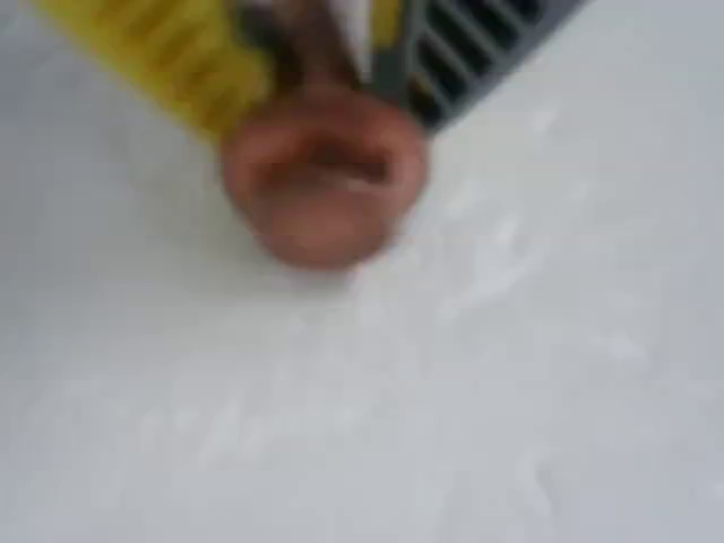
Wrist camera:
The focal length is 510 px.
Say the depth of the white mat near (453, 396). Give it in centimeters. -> The white mat near (453, 396) sits about 13.4 cm away.
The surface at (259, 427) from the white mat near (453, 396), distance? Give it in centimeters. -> About 5.2 cm.
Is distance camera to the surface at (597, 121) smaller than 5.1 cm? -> no
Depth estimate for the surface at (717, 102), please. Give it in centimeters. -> Depth: 10.7 cm.
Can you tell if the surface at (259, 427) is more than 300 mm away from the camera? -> no
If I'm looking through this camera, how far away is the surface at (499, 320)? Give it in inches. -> 5.0 in, roughly.
